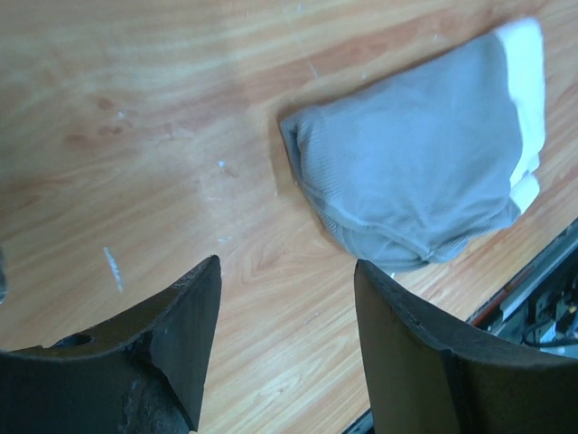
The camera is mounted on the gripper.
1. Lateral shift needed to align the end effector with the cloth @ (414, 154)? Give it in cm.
The lateral offset of the cloth @ (414, 154) from the gripper fingertips is 8.1 cm to the right.
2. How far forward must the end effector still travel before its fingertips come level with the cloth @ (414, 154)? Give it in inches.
Looking down the gripper's axis, the fingertips are behind the cloth @ (414, 154) by 4.4 in.
